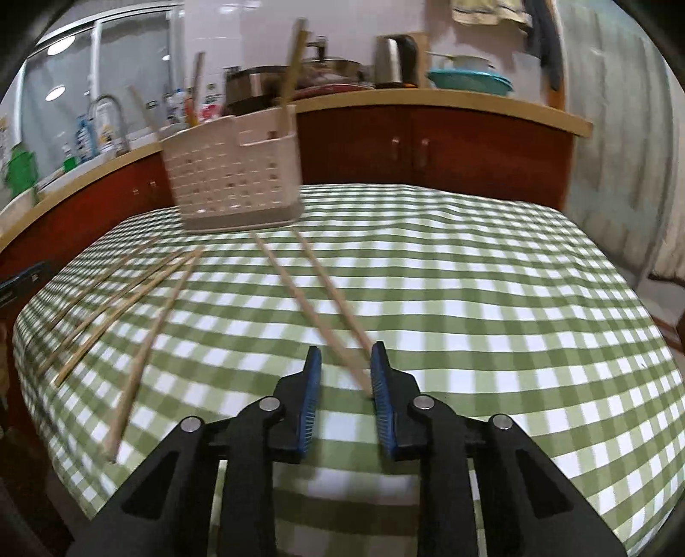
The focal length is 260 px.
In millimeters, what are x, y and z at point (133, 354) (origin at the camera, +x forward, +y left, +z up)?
(148, 160, -49)

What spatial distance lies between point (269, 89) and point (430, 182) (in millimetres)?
813

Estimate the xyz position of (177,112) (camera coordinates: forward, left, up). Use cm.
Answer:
(89.4, 84.0, 88.6)

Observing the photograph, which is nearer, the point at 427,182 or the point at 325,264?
the point at 325,264

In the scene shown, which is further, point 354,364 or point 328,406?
point 354,364

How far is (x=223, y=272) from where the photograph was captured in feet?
0.757

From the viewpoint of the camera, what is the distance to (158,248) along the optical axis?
0.992 ft

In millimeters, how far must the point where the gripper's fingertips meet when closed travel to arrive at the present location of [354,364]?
12

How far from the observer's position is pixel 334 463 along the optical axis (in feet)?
0.314

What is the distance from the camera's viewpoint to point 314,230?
285 millimetres

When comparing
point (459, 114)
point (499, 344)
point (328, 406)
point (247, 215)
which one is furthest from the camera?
point (459, 114)

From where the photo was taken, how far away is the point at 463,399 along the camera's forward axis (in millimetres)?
115

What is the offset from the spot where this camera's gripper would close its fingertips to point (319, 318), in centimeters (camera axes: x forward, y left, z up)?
(4.3, 1.8, 1.7)

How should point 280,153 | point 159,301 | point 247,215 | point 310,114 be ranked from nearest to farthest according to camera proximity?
point 159,301, point 280,153, point 247,215, point 310,114

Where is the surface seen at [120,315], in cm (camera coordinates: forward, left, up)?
(18.6, 21.7, -2.5)

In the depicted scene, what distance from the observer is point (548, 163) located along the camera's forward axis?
1.210 feet

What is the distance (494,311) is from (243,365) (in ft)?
0.547

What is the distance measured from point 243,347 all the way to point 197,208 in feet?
0.807

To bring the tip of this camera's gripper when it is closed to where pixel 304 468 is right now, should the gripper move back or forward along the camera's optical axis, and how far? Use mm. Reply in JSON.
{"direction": "back", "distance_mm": 35}

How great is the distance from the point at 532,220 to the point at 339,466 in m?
0.375

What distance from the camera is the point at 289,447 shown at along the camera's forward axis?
0.209ft

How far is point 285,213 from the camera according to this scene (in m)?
0.299

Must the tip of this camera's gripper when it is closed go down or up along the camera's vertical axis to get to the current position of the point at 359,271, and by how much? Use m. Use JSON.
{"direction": "up", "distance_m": 0.051}

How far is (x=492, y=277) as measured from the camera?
0.193 metres

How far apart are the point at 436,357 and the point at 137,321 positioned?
0.237 m

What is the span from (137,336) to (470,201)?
42.9 centimetres

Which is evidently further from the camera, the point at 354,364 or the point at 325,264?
the point at 325,264
